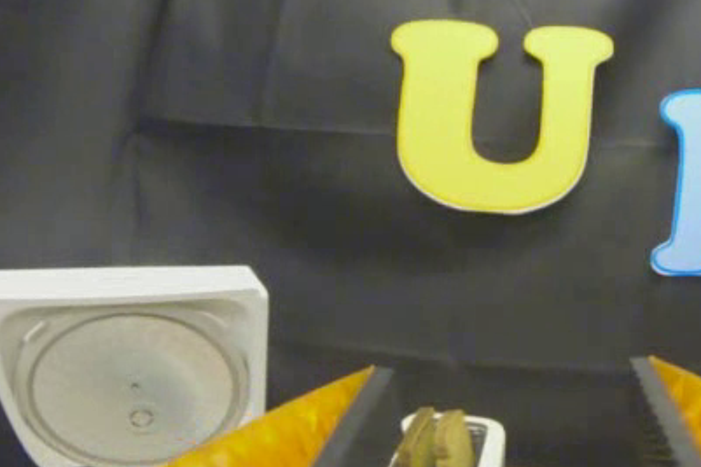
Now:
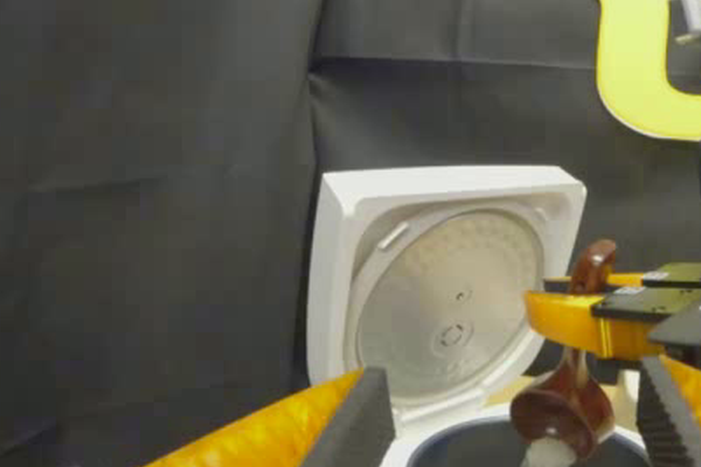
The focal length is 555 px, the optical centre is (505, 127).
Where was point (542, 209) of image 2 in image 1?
[212, 313]
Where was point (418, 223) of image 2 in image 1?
[54, 325]
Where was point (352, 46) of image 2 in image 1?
[168, 108]
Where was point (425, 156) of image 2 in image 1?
[233, 222]
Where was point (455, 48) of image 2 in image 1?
[261, 110]
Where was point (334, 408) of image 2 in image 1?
on the gripper
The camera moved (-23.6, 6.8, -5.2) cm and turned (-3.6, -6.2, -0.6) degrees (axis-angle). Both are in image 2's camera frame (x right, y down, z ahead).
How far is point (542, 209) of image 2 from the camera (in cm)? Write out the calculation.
In image 1: (212, 313)
Lens distortion: too large to triangulate
Depth: about 47.7 cm
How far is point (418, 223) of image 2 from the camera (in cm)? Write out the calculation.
In image 1: (54, 325)
Lens distortion: too large to triangulate
Depth: about 36.8 cm
